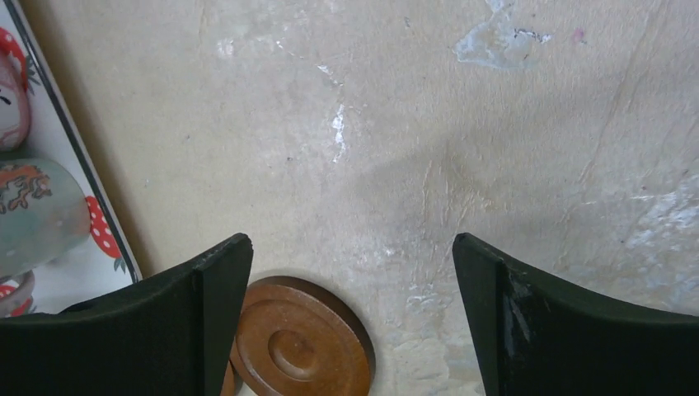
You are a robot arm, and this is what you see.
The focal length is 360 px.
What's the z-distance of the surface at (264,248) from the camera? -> I'd say 9.0 inches.
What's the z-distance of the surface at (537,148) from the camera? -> I'd say 6.2 inches.
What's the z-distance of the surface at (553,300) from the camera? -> I'd say 3.1 inches.
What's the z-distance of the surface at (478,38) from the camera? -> I'd say 6.0 inches.
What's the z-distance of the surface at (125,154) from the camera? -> I'd say 9.7 inches.
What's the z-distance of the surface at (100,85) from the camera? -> I'd say 9.2 inches.
